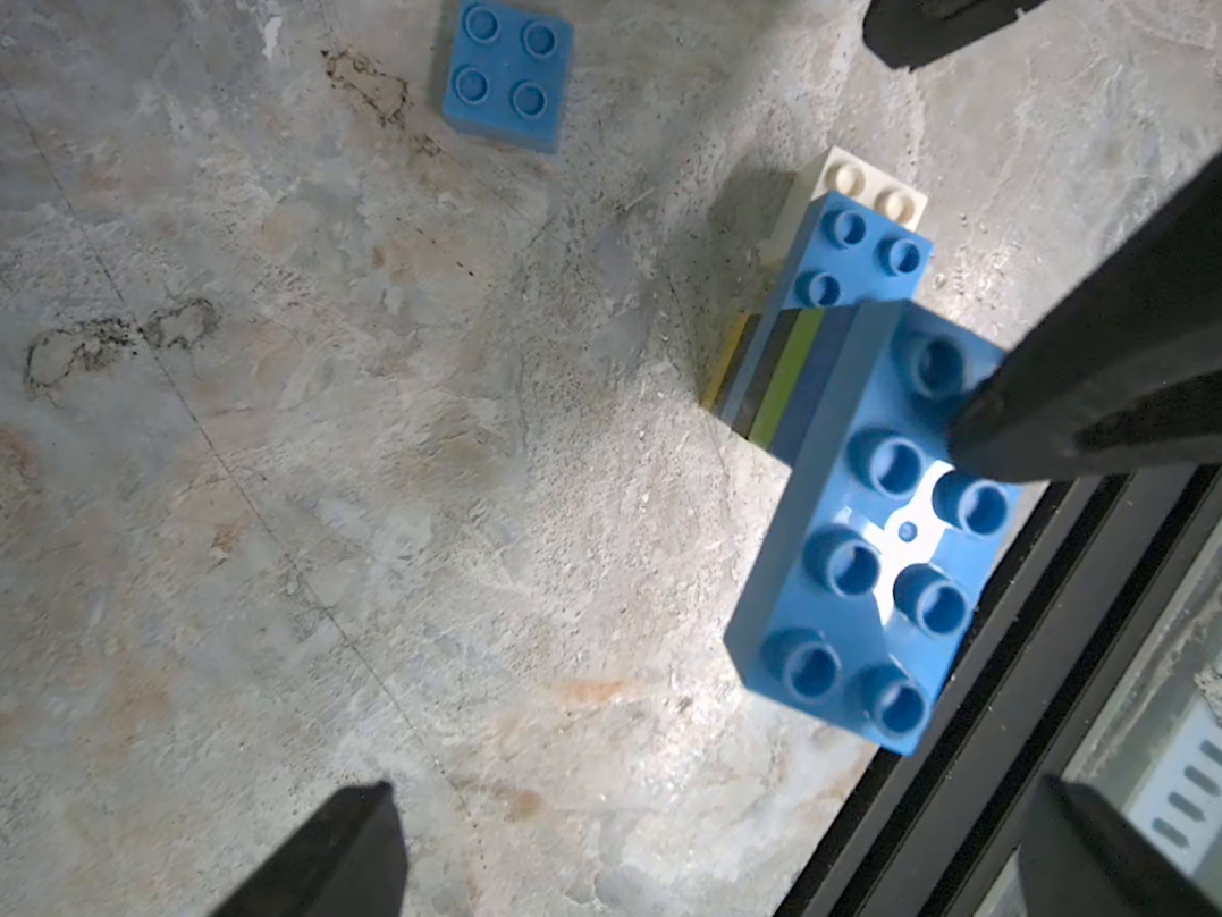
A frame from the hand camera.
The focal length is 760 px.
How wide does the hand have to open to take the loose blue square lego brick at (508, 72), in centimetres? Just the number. 3.3
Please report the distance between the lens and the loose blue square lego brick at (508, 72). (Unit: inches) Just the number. 8.5
